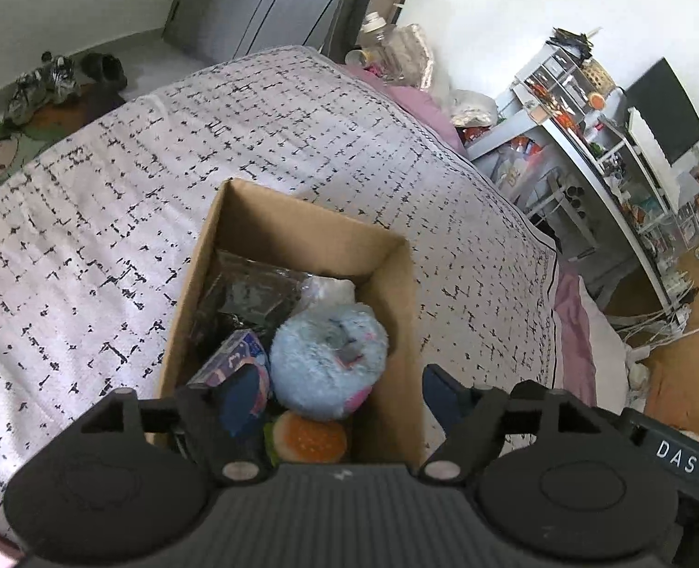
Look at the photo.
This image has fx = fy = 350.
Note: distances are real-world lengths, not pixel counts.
Measured point to point, the spot at (213, 521) and the spot at (227, 450) are 0.9 inches apart.
The straight-line distance between the spot at (380, 258) and the spot at (366, 287) is 1.4 inches.
Taking the spot at (213, 521) as the reference, the spot at (61, 290) is farther away by 6.2 inches.
The camera sees the spot at (366, 287) at a depth of 12.6 inches.
